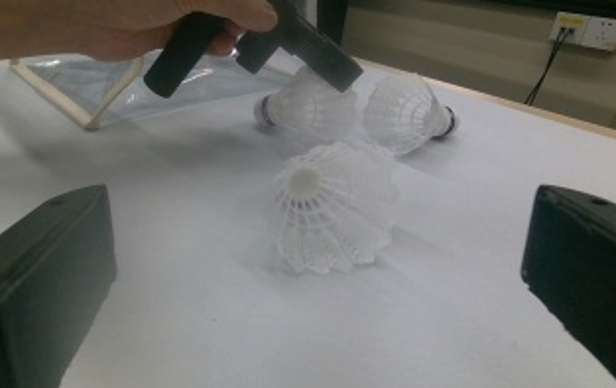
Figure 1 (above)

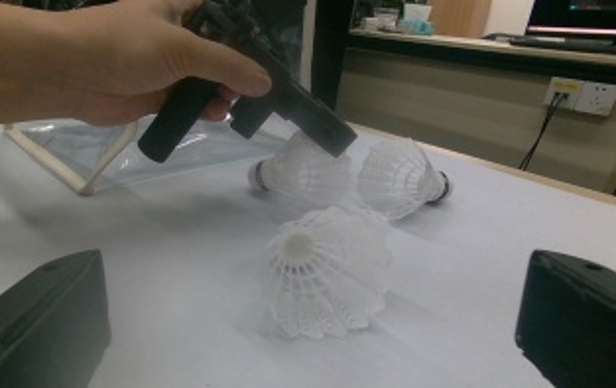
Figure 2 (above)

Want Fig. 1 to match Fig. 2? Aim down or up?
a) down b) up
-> b
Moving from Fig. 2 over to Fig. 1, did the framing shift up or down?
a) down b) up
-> a
